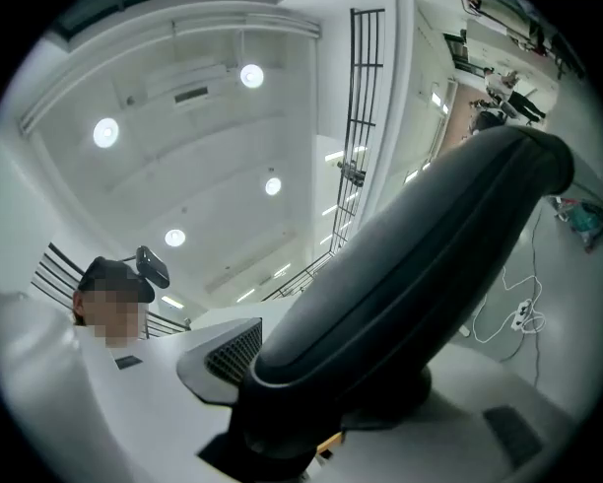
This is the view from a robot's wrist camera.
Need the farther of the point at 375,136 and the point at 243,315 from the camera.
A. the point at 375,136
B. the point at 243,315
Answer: B
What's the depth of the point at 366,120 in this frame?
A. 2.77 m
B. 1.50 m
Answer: A
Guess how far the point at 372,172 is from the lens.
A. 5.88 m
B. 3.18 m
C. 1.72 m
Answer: B
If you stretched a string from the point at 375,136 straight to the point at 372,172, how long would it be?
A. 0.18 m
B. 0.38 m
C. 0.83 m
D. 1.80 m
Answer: C
